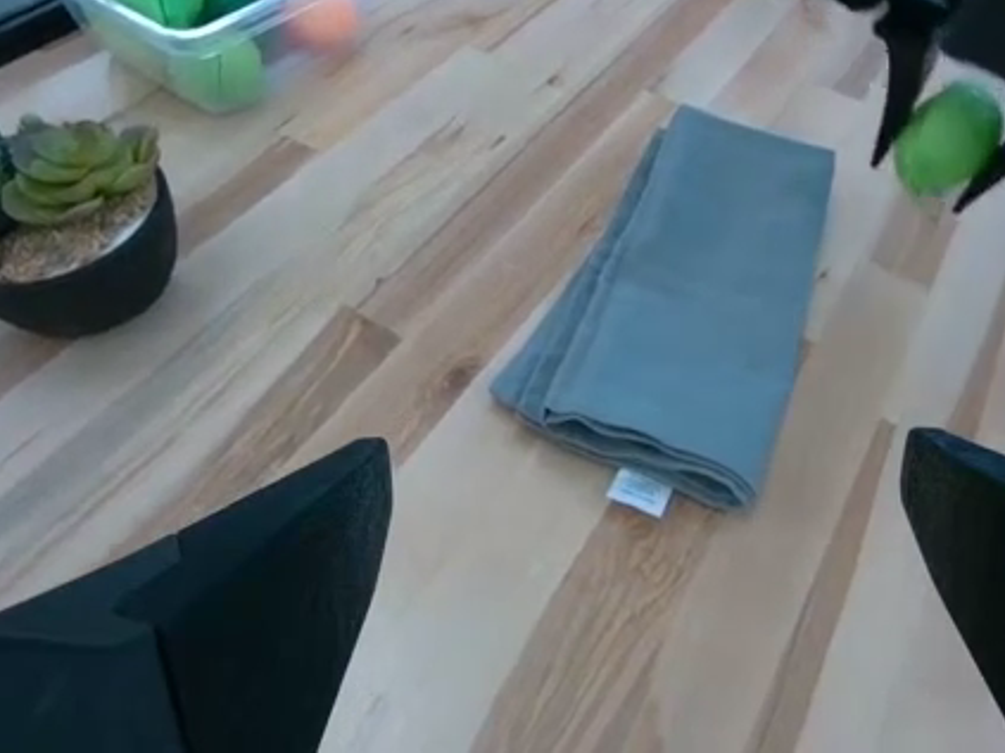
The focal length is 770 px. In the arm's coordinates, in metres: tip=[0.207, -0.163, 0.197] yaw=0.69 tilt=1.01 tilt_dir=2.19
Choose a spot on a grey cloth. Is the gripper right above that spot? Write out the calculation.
Grey cloth: at (647, 376)
Spot straight below the gripper: (535, 747)
Offset right in the picture ≈ 0.044 m
Offset up in the picture ≈ 0.151 m
Picture right, in the arm's axes = (cos(yaw), sin(yaw)) = (cos(0.69), sin(0.69)) = (0.771, 0.637)
Picture up, in the arm's axes = (-sin(yaw), cos(yaw)) = (-0.637, 0.771)
Move = offset right * picture right + offset up * picture up = 0.044 * (0.771, 0.637) + 0.151 * (-0.637, 0.771) = (-0.062, 0.144) m
Goal = tip + move = (0.207, -0.163) + (-0.062, 0.144) = (0.145, -0.019) m
Distance to move = sqrt((-0.062)^2 + 0.144^2) = 0.157 m
Lined up (within 0.02 m)? 0.157 >= 0.02, so no
